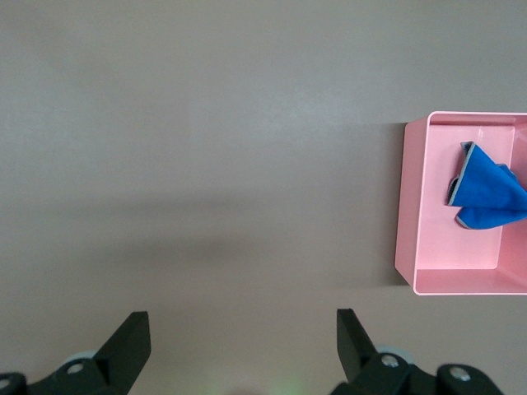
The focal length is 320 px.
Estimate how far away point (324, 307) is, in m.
0.674
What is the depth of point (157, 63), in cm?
59.1
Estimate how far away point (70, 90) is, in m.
0.594
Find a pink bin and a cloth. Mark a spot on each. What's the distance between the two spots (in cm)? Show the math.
Pink bin: pixel (443, 258), depth ≈ 66.2 cm
Cloth: pixel (487, 189), depth ≈ 58.3 cm
Offset in the image plane ≈ 14.8 cm
Depth offset = 66.2 - 58.3 = 7.9 cm
Straight-line distance = √(offset in the image plane² + depth offset²) = √(14.8² + 7.9²) = 16.8 cm
